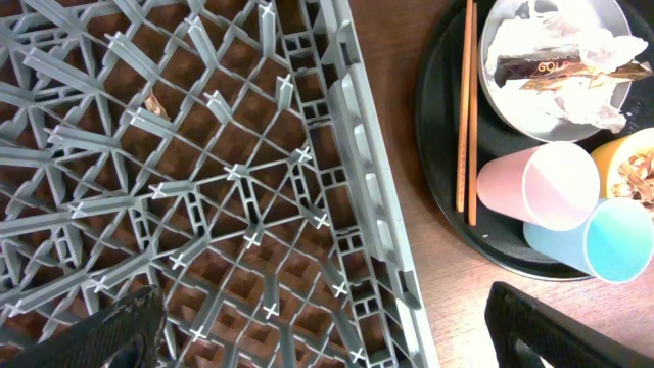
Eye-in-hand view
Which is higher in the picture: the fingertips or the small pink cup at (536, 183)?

the small pink cup at (536, 183)

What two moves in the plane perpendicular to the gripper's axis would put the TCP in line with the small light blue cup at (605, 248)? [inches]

right by 11 inches, down by 5 inches

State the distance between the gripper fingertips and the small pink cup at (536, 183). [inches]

~12 inches

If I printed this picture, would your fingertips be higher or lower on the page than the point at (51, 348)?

higher

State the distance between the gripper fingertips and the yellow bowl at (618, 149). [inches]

~16 inches

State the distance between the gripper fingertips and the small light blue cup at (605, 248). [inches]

~14 inches

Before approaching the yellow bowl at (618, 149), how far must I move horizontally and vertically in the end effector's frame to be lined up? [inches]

right by 12 inches, down by 2 inches

